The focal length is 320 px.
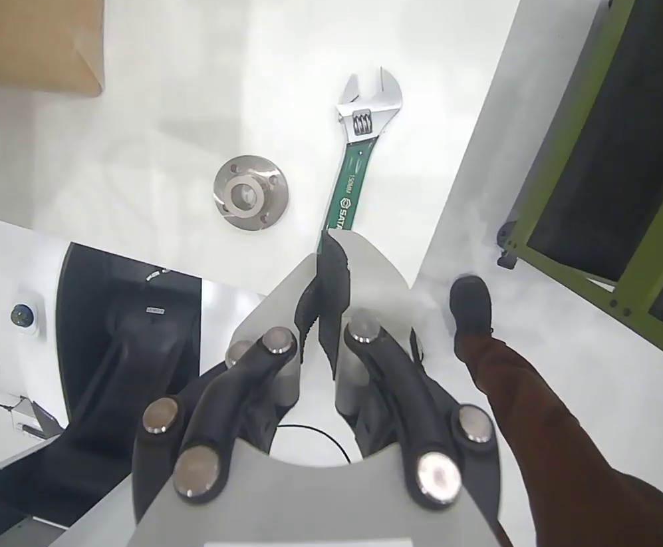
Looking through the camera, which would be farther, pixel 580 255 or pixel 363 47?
pixel 580 255

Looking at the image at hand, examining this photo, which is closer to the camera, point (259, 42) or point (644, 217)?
point (259, 42)

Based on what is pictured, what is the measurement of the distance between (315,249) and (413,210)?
82 mm

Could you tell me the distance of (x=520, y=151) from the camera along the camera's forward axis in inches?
32.06

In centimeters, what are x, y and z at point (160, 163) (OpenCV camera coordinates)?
(-13.3, -8.4, 23.6)

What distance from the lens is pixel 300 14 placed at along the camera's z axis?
0.194 m

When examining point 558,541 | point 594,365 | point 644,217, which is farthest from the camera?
point 594,365

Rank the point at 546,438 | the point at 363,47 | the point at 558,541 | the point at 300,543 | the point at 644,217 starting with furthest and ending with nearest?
the point at 644,217 → the point at 546,438 → the point at 558,541 → the point at 363,47 → the point at 300,543

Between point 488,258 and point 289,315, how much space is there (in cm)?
94.3

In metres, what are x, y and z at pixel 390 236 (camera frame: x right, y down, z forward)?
(0.043, -0.028, 0.247)

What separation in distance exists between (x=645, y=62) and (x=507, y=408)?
2.541ft

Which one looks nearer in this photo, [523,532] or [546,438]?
[546,438]

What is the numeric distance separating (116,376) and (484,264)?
0.961 metres

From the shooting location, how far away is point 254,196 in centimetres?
23.8

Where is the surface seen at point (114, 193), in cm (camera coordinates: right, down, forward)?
(-17.7, -6.4, 24.6)

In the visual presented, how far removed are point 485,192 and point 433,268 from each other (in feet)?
0.830

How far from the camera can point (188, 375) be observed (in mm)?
698

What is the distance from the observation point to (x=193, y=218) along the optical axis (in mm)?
250

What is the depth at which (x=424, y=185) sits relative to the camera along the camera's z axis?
231 mm

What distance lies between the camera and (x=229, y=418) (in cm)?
6.9

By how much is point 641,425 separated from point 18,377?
2.278 metres

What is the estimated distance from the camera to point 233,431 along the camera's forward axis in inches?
2.68

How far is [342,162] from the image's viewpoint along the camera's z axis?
0.228 m
